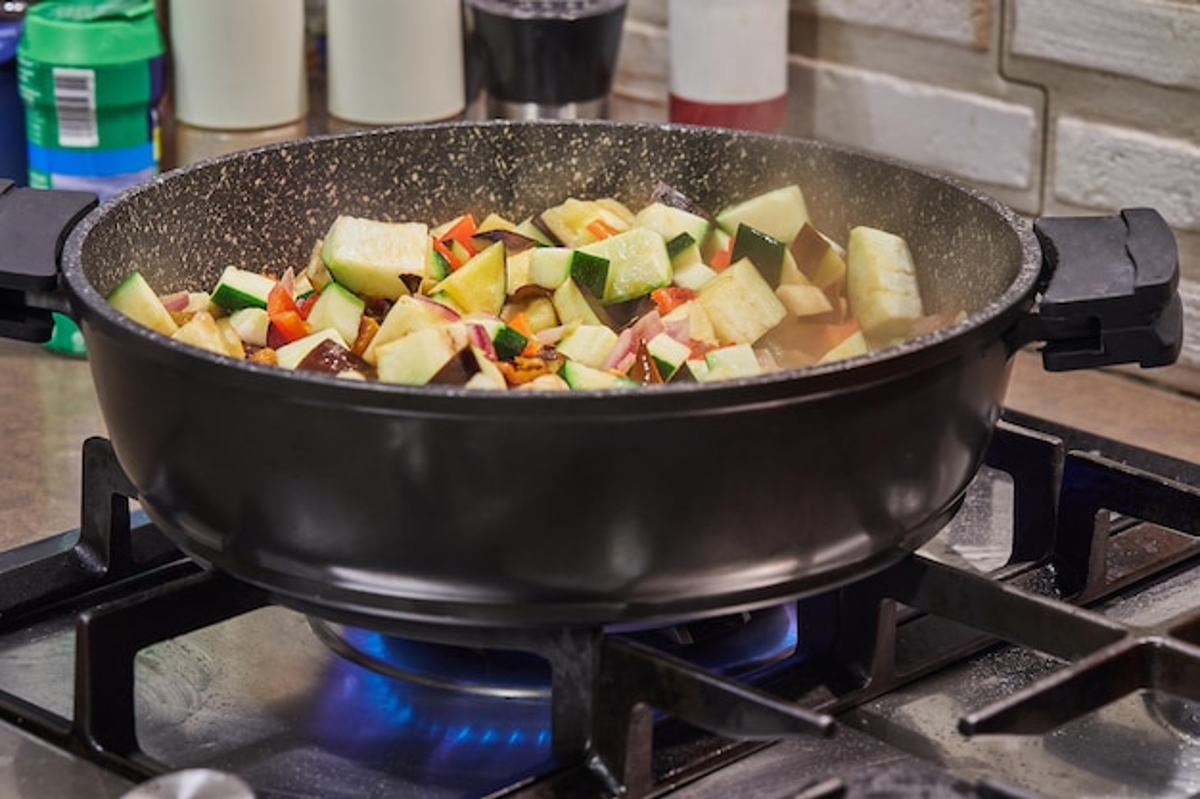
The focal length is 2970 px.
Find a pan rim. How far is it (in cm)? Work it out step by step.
Pixel: (614, 397)
Edge pixels: (69, 297), (1028, 305)
Apparent size = sqrt((1028 - 69)**2 + (305 - 297)**2) = 959 px
Real size ~ 25.5 cm
Distance = focal length * real size / apparent size = 2970 * 25.5 / 959 = 79.0 cm
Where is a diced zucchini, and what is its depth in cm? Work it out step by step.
Pixel: (880, 284)
Edge pixels: (869, 228), (892, 340)
Apparent size = sqrt((892 - 869)**2 + (340 - 228)**2) = 114 px
Real size ~ 3.7 cm
Distance = focal length * real size / apparent size = 2970 * 3.7 / 114 = 96.4 cm
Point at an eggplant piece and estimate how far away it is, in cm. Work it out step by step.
Pixel: (334, 361)
Edge pixels: (303, 357), (372, 368)
Apparent size = sqrt((372 - 303)**2 + (368 - 357)**2) = 70 px
Real size ~ 2.1 cm
Distance = focal length * real size / apparent size = 2970 * 2.1 / 70 = 89.1 cm
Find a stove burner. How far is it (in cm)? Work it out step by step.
Pixel: (531, 671)
Edge pixels: (336, 652), (796, 640)
Apparent size = sqrt((796 - 336)**2 + (652 - 640)**2) = 460 px
Real size ~ 13.9 cm
Distance = focal length * real size / apparent size = 2970 * 13.9 / 460 = 89.7 cm
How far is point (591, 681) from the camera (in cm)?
80.1
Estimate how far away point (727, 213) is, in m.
1.011
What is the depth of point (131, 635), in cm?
83.2
